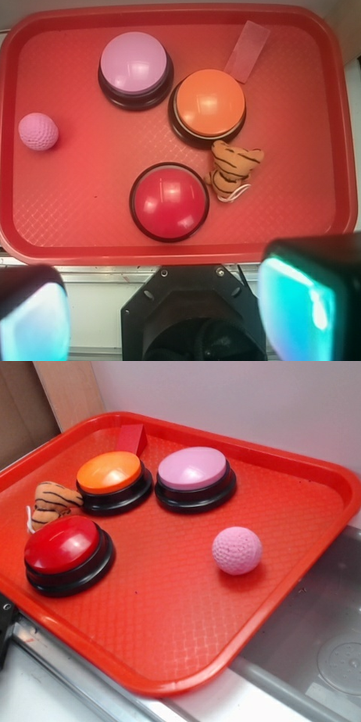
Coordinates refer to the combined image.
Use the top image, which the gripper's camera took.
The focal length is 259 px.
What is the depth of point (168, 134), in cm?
29.9
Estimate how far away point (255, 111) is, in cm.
30.1
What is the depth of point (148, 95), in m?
0.28
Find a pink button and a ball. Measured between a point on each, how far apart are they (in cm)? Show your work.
Pink button: pixel (134, 70), depth ≈ 26.8 cm
Ball: pixel (38, 131), depth ≈ 26.5 cm
Gap in the image plane ≈ 11.9 cm
Depth gap = 26.8 - 26.5 = 0.3 cm
Distance = √(gap in the image plane² + depth gap²) = √(11.9² + 0.3²) = 11.9 cm
